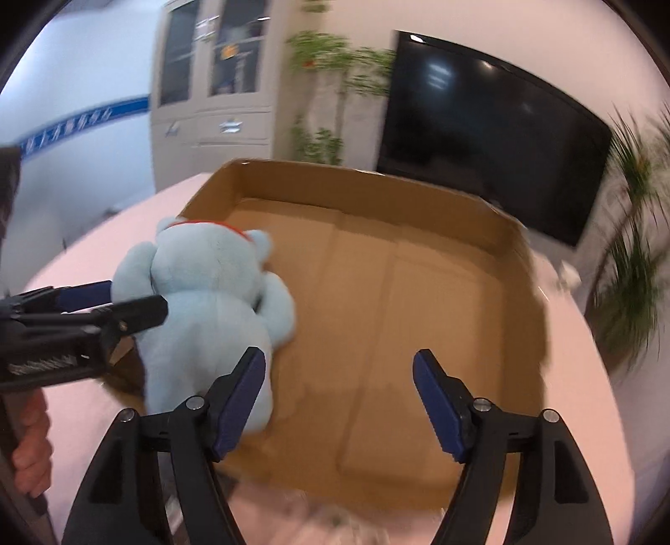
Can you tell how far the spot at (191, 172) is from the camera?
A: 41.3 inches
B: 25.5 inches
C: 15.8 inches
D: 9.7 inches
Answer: A
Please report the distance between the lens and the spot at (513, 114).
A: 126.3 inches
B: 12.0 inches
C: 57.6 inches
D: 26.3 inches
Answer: D
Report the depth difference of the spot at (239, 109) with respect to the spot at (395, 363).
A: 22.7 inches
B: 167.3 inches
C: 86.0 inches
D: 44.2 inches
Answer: A
